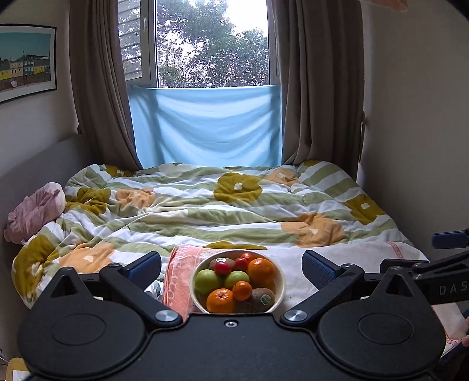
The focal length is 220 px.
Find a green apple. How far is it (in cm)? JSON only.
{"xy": [207, 281], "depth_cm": 41.4}
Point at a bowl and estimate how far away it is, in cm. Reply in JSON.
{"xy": [279, 281], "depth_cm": 43.8}
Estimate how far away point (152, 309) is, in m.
0.066
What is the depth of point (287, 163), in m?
1.515
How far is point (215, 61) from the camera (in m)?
1.361
